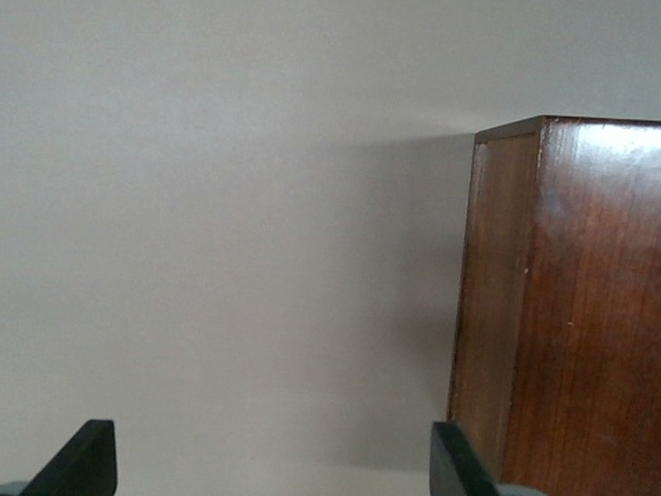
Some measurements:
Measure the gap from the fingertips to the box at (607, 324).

roughly 0.332 m

